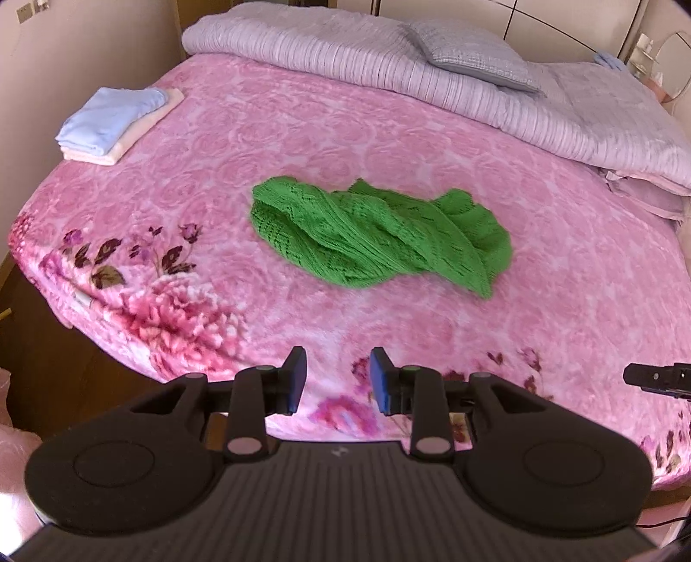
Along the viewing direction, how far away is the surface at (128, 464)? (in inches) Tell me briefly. Relative to the camera, the surface at (128, 464) sits at a depth of 1.9 in.
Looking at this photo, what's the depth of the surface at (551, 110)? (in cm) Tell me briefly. The surface at (551, 110) is at a depth of 68.3 cm.
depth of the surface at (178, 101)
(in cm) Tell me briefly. The surface at (178, 101) appears at a camera distance of 67.5 cm.
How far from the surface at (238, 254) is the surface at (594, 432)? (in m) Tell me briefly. The distance separating the surface at (594, 432) and the surface at (238, 254) is roughly 0.497 m.
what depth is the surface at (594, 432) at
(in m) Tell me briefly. The surface at (594, 432) lies at roughly 0.053 m from the camera.
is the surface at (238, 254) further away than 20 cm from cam yes
